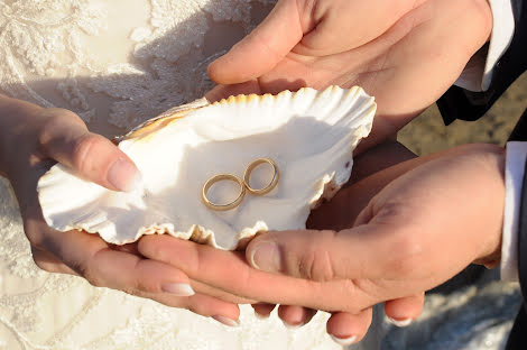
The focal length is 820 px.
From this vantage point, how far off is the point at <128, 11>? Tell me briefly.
Maybe 41 cm.
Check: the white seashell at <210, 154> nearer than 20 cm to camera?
no
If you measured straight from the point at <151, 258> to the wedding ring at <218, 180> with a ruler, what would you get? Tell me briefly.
~8 cm
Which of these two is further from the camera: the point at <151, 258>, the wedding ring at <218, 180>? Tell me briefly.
Looks like the wedding ring at <218, 180>.
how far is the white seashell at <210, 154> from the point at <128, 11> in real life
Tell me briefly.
approx 8 cm
